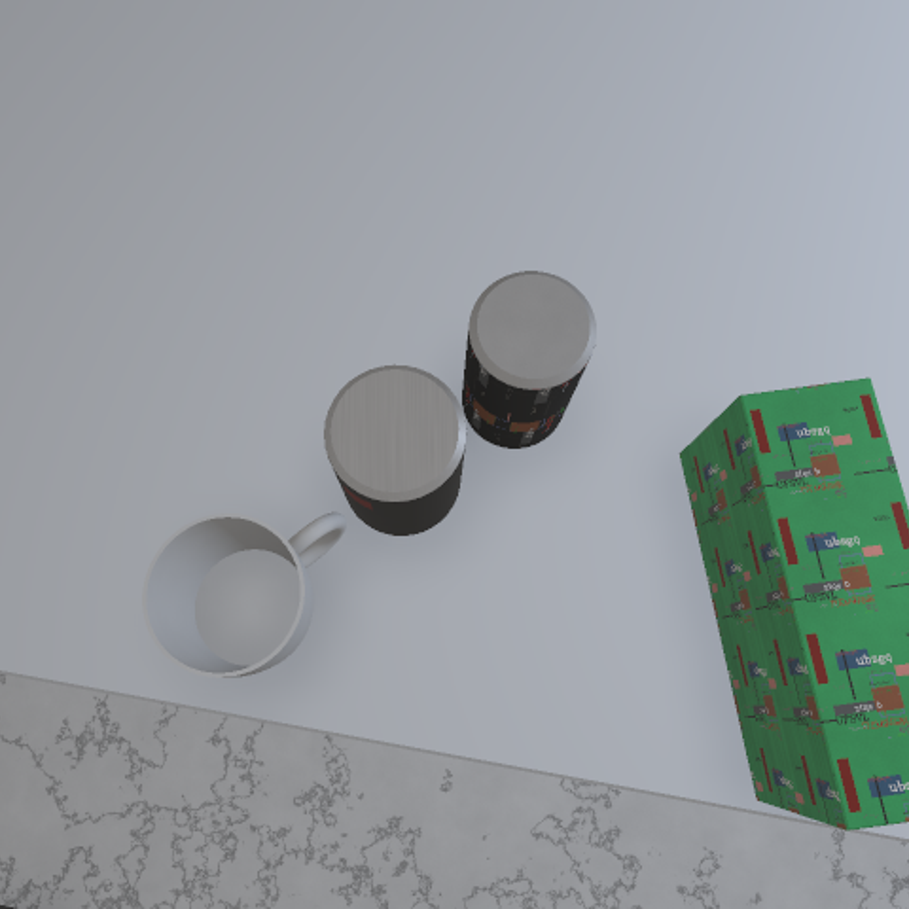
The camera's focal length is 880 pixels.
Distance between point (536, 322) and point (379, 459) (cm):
10.7
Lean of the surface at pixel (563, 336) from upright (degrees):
90
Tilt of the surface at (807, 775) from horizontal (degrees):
90
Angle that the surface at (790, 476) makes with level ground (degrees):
0
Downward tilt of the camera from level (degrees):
75
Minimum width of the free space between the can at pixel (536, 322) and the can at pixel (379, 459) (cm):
1.8
